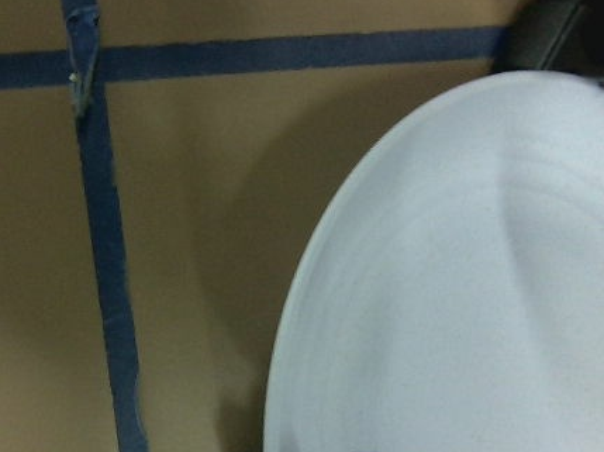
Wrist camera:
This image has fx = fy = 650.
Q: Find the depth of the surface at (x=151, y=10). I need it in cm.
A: About 19.4cm from the camera.
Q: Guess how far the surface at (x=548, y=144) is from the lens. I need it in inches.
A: Roughly 7.5in.
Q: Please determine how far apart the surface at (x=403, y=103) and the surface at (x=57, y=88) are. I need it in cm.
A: About 10.9cm.
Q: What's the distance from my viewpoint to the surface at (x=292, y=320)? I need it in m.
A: Depth: 0.163m.
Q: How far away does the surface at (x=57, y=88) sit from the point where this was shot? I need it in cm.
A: Close to 19.0cm.
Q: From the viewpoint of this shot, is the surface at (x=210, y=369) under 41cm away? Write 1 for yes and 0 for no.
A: 1
